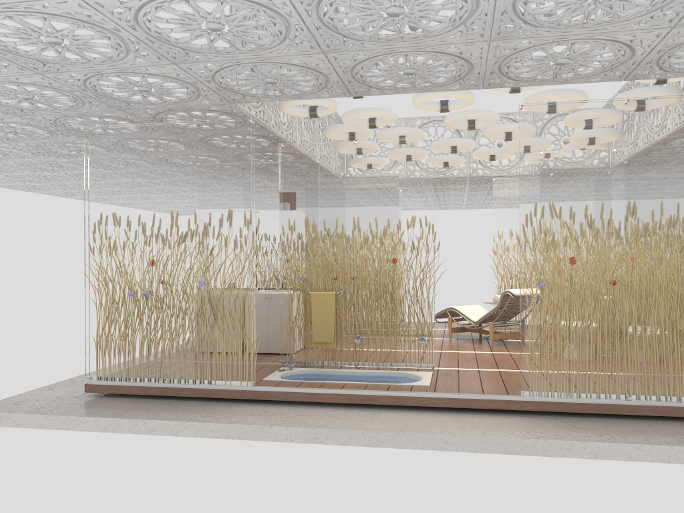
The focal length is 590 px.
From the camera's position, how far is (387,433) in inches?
189

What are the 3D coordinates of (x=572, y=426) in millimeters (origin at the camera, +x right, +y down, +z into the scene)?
(1910, 1411, 4917)

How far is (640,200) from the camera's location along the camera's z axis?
16.6 feet

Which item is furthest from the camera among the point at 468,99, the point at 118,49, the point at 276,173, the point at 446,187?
the point at 446,187

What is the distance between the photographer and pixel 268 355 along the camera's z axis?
302 inches

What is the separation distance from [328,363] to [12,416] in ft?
10.6

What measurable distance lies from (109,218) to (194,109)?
1418mm

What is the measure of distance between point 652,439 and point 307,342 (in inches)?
145

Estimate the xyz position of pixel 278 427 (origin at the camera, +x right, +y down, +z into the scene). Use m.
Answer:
(-0.53, 1.44, 4.97)

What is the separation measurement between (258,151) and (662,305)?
5.61 meters

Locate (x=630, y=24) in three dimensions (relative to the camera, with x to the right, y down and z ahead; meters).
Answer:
(1.93, -1.55, 3.96)

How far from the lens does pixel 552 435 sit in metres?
4.68

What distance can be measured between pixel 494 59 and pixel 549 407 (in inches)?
118

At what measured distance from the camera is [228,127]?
5779mm

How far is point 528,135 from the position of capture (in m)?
5.25

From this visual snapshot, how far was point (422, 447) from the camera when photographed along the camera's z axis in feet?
15.6

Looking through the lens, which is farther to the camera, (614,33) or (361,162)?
(361,162)

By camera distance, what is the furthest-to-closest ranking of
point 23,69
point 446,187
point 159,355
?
point 446,187
point 159,355
point 23,69

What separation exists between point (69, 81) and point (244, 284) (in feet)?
7.78

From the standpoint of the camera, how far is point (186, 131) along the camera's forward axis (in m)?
5.86

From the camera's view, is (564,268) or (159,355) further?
(159,355)

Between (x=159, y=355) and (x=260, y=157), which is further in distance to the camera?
(x=260, y=157)

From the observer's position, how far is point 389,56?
4.57 m
